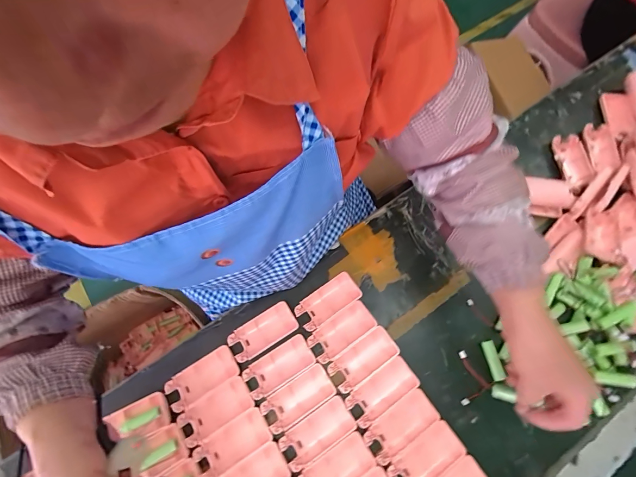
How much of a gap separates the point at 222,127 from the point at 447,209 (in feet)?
0.892

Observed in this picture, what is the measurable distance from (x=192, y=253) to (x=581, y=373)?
363 millimetres

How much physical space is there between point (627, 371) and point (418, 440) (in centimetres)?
28.8

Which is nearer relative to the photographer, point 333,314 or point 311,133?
point 311,133

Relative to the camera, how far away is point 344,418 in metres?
0.391

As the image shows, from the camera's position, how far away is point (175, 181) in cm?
22.5

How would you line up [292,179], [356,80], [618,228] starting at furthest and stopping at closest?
[618,228], [292,179], [356,80]

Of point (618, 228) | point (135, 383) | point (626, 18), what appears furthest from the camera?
point (626, 18)

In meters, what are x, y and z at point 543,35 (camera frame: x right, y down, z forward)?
(0.767, -0.693, 1.052)

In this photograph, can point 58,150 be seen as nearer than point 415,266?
Yes

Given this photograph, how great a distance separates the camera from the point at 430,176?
35.2 cm

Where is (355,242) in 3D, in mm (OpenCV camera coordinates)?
(58, 6, 483)

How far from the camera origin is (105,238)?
0.739ft

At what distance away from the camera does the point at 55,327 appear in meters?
0.337

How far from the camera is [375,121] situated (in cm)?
26.9

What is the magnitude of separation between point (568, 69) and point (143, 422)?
140.5 cm

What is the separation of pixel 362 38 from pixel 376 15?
1.5 cm

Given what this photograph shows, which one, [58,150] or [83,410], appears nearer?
[58,150]

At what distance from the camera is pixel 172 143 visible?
19.0cm

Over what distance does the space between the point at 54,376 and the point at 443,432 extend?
43.6cm

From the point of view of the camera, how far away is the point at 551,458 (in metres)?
0.393

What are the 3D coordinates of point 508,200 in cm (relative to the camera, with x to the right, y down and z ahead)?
(19.9, -3.9, 32.3)

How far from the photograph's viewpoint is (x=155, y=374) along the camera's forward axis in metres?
0.424
